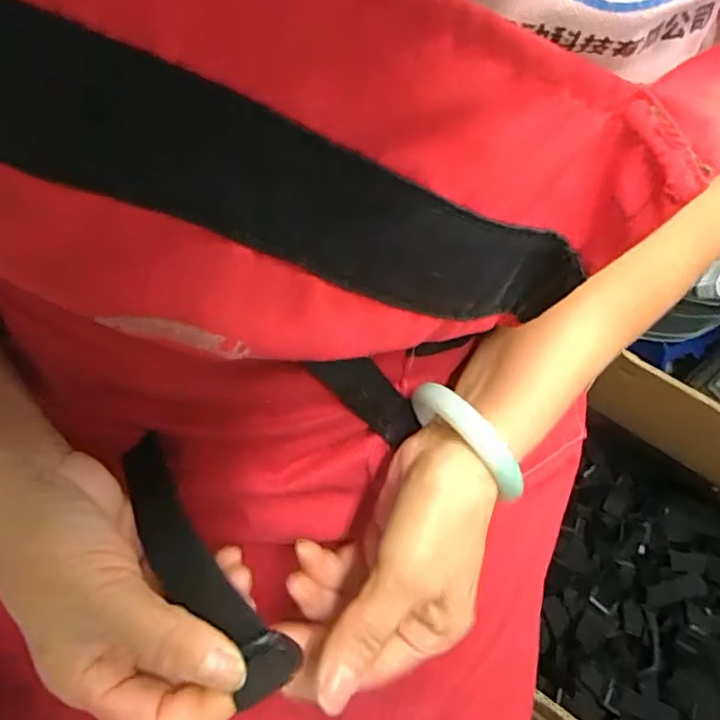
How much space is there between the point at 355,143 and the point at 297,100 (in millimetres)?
21

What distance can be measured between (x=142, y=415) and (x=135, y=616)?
97mm

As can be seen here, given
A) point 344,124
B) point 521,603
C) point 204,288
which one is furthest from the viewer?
point 521,603

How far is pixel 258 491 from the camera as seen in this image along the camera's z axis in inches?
13.15

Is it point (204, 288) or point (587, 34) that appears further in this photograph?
point (204, 288)

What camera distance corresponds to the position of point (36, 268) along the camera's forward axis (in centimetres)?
18.6

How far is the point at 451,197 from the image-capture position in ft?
0.613

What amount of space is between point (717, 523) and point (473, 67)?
0.875 m

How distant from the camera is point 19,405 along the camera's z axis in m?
0.266

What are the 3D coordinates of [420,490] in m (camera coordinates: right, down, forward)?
(0.026, 0.057, 0.259)

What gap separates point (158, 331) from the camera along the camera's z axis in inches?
7.79

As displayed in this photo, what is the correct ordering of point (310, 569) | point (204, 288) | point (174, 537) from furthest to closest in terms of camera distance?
point (310, 569) → point (174, 537) → point (204, 288)

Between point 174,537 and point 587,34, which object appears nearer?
point 587,34

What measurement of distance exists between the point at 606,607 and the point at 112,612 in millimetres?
653

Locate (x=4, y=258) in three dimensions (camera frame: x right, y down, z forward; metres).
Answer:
(-0.112, -0.032, 0.185)

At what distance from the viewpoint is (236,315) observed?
20.1 cm

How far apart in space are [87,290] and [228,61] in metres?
0.085

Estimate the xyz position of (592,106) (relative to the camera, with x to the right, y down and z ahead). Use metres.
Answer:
(0.068, -0.074, 0.172)

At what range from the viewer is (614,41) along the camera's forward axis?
0.504ft

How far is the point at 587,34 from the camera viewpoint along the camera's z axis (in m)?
0.153

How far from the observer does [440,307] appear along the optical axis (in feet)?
0.714

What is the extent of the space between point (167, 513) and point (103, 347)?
0.079 meters

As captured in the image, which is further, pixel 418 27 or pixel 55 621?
pixel 55 621
